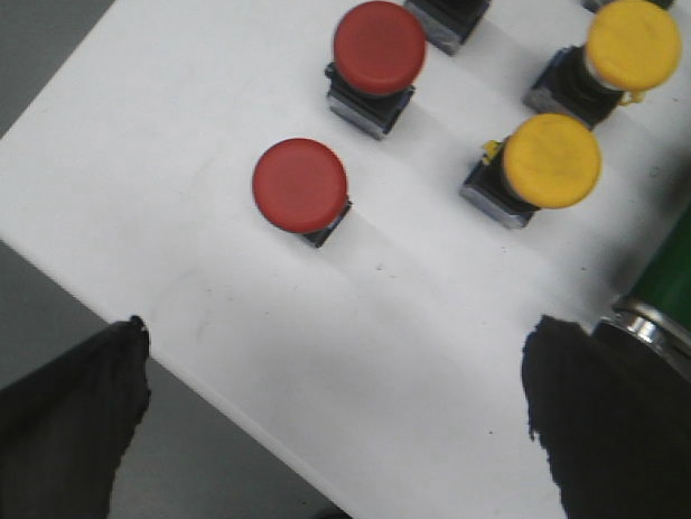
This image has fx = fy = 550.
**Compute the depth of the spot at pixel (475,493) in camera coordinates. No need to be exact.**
~0.29 m

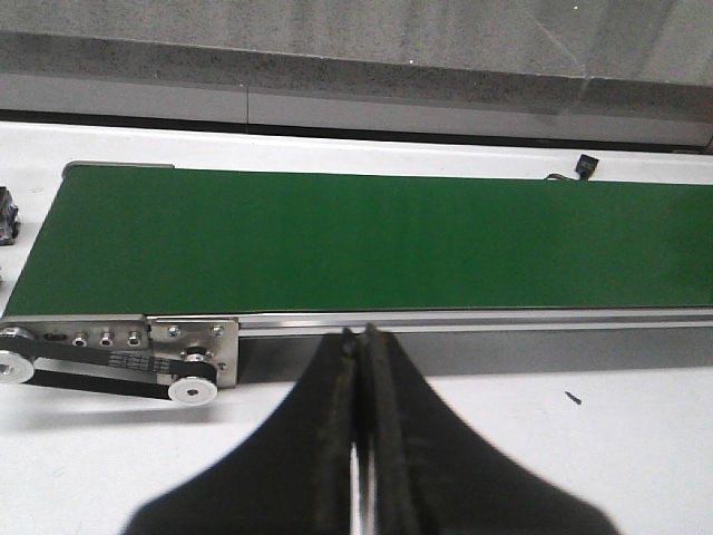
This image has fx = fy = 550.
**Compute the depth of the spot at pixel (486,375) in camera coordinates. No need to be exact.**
~0.42 m

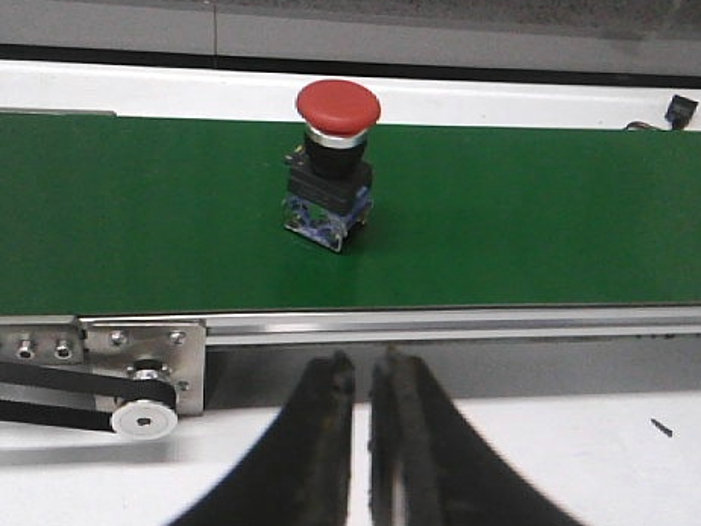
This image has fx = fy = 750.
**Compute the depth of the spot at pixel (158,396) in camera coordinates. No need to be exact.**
~0.33 m

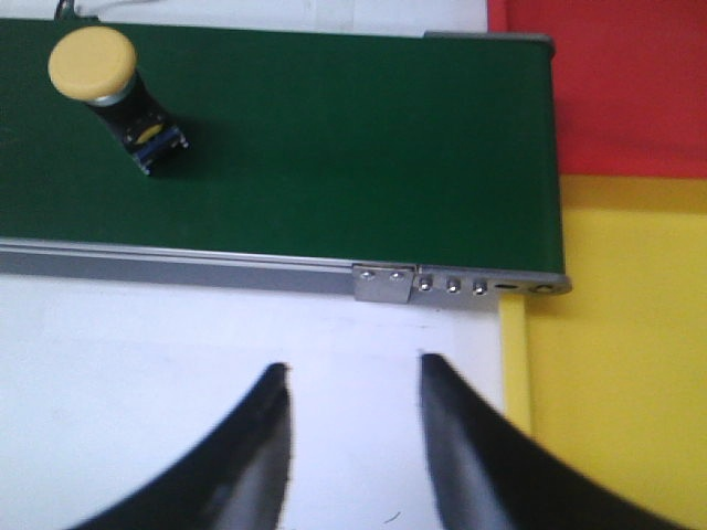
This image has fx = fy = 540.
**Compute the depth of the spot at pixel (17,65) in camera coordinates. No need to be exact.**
~0.33 m

